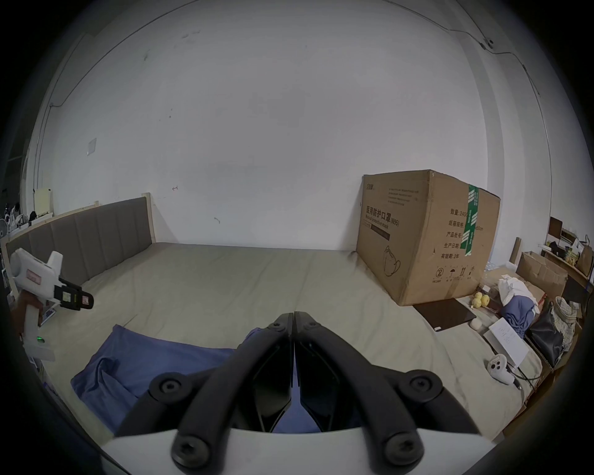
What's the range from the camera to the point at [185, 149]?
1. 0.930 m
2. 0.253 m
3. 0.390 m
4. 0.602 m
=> 1
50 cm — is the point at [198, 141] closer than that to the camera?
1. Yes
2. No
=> 2
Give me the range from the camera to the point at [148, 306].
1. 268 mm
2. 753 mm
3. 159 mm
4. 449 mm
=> 4
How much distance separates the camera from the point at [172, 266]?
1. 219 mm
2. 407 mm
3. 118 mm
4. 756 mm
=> 4
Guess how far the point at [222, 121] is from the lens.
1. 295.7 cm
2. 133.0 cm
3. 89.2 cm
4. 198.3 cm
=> 3
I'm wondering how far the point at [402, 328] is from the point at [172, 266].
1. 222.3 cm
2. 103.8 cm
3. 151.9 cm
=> 2
